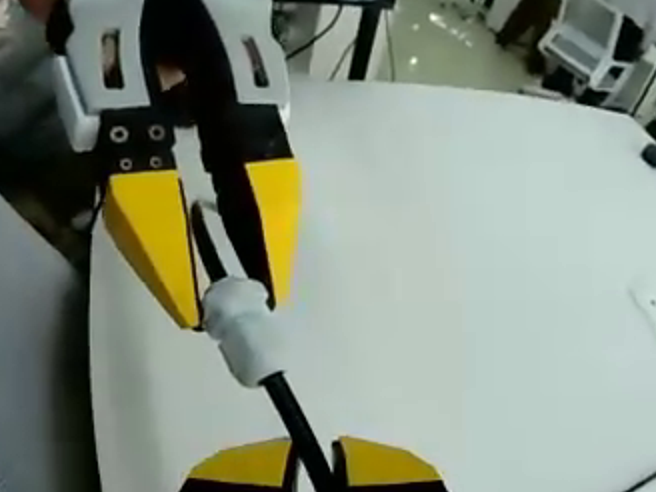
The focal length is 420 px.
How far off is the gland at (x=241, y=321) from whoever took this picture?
approximately 12 cm

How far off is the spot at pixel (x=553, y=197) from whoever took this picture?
approximately 52 cm

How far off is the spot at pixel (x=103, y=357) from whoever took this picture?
approximately 27 cm

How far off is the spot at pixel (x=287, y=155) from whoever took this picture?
approximately 15 cm

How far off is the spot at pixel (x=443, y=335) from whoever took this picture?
approximately 35 cm

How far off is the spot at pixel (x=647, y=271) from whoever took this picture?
approximately 47 cm

